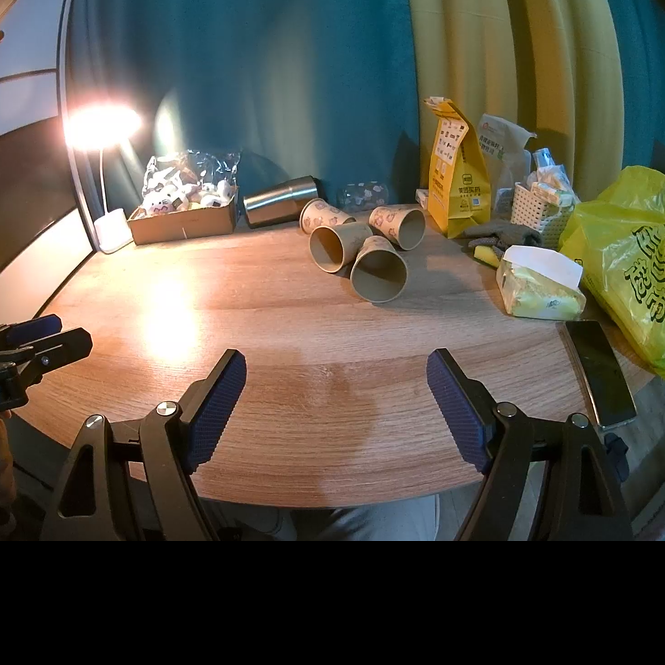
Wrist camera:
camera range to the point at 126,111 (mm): 433
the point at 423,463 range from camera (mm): 184
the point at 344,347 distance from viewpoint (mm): 303
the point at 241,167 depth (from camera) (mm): 607
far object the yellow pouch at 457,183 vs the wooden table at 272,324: yellow pouch
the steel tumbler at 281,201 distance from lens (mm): 554
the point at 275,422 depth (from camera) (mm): 226
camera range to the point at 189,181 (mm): 543
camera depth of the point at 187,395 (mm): 80
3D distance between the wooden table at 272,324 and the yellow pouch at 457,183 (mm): 388
